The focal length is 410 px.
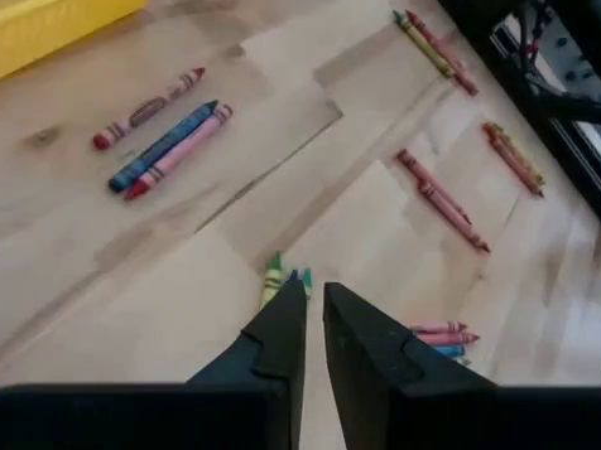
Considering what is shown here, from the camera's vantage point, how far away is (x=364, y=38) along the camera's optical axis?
383 mm

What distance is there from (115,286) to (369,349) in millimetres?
158

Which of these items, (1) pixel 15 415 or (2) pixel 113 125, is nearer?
(1) pixel 15 415

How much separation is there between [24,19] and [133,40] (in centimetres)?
8.8

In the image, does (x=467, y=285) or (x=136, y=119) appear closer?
(x=136, y=119)

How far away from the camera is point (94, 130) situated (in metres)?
0.210

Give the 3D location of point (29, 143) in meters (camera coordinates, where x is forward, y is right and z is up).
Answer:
(0.190, -0.131, 0.040)

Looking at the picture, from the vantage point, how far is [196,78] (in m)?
0.254

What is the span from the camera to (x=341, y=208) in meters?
0.293

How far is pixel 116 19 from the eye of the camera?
0.238 metres

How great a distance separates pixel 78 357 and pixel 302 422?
0.120 m

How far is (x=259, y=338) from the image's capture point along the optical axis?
0.234ft

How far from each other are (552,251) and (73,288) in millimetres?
452

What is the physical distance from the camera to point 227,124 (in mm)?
262

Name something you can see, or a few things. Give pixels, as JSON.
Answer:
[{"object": "green crayons", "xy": [278, 277]}]

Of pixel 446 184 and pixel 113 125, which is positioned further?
pixel 446 184

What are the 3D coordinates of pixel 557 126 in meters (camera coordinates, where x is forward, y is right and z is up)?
(0.514, 0.313, 0.120)

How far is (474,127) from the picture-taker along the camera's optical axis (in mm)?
440
